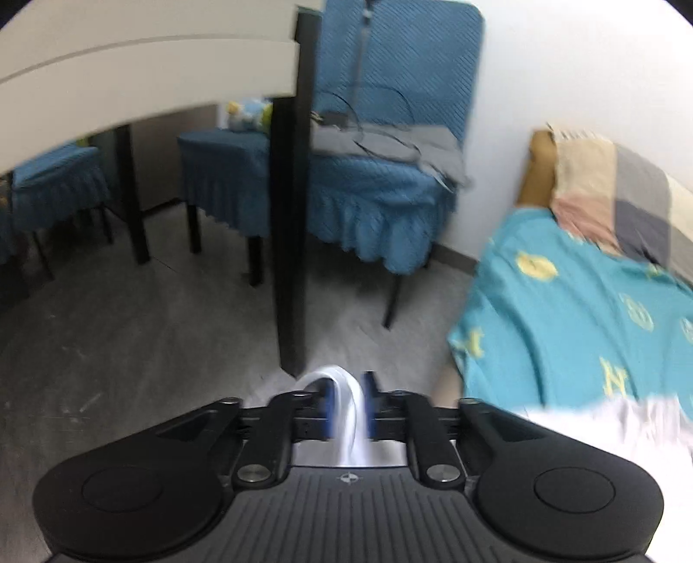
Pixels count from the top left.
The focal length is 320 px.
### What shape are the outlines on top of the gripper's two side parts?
Round, like ovals

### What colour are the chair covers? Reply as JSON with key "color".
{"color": "blue"}

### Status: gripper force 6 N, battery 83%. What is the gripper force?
The gripper force is 6 N.

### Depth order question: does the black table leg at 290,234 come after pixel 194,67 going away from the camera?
Yes

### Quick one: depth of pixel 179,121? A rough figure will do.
1031 millimeters

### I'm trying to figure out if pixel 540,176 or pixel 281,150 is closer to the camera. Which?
Pixel 281,150

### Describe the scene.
A black two-sided gripper is at the bottom of the view, with white fabric between its jaws. Behind it are a grey floor, a table with dark legs and chairs with ruffled covers. On the right is what looks like a bed with patterned bedding against a pale wall.

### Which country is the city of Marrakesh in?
Marrakesh is in Morocco.

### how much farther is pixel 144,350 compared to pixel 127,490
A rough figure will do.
663 millimeters

